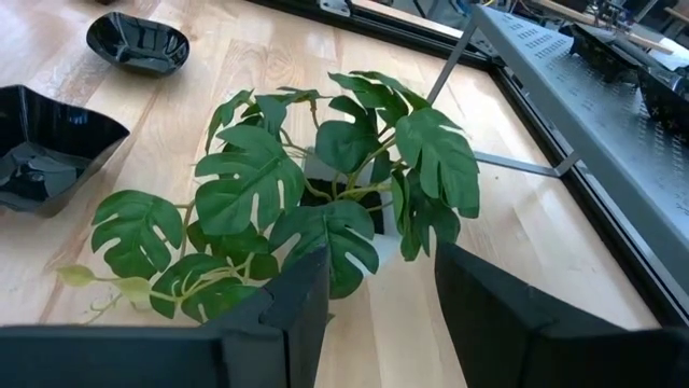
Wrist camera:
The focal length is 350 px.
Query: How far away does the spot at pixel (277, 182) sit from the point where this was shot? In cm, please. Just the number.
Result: 16.9
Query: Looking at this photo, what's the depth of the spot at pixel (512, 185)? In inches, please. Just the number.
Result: 16.4
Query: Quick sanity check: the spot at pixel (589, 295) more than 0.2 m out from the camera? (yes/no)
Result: Yes.
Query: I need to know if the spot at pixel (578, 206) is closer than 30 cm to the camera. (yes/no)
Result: No.
